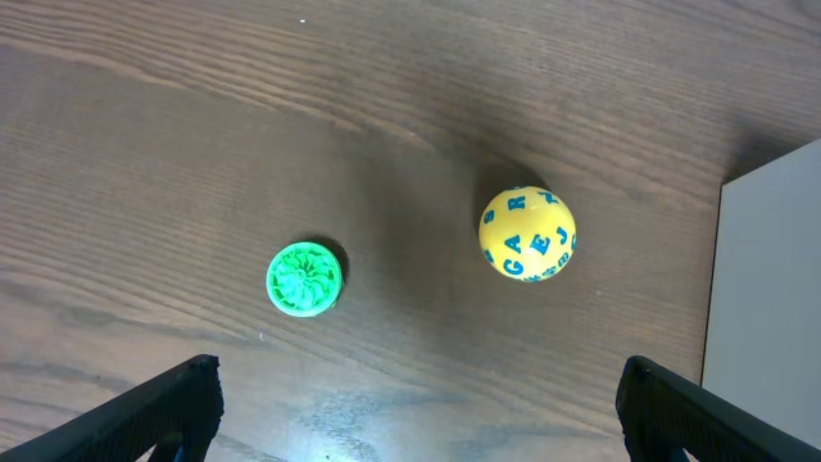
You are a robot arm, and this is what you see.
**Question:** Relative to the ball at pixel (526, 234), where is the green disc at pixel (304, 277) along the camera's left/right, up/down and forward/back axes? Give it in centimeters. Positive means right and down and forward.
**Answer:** (-14.6, 3.0, 2.6)

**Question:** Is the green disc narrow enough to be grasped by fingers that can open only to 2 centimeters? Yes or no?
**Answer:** no

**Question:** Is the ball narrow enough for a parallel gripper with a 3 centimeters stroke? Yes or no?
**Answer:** no

